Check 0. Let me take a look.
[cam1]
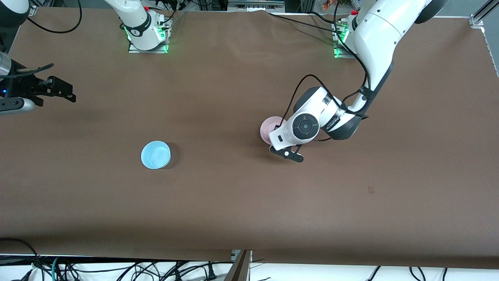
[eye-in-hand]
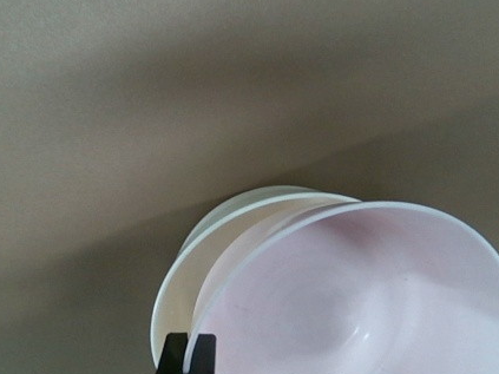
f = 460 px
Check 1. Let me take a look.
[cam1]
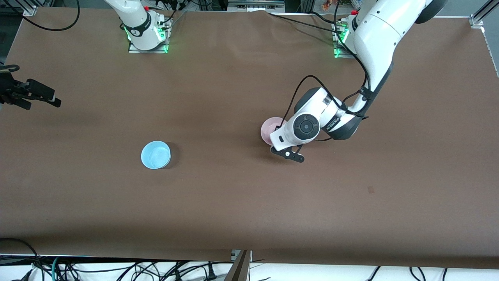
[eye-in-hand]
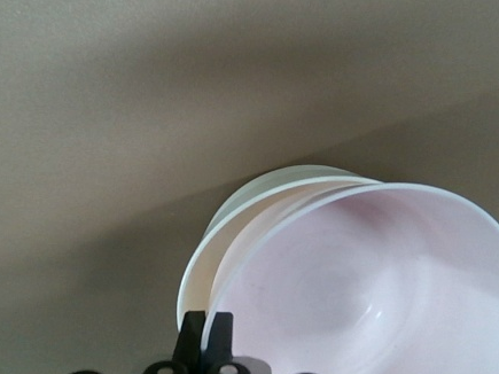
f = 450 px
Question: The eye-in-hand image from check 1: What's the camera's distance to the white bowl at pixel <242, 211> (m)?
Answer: about 0.203 m

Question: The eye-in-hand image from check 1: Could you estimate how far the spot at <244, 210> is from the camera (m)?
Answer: about 0.203 m

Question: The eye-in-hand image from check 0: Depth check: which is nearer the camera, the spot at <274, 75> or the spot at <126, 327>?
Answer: the spot at <274, 75>

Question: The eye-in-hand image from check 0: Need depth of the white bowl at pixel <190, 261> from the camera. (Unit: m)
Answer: about 0.209 m

